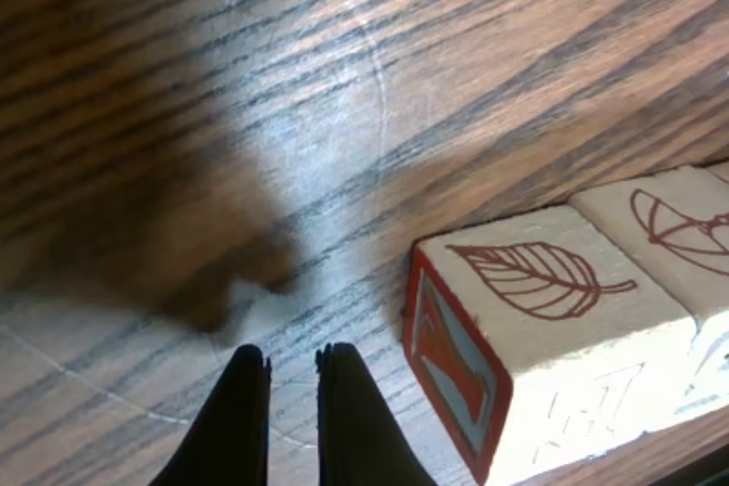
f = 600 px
Does the small wooden block at [547, 331] measure under 10 cm across? (yes/no) Yes
Tell me which way the small wooden block at [547, 331] should move sideways to be centred in the frame. left
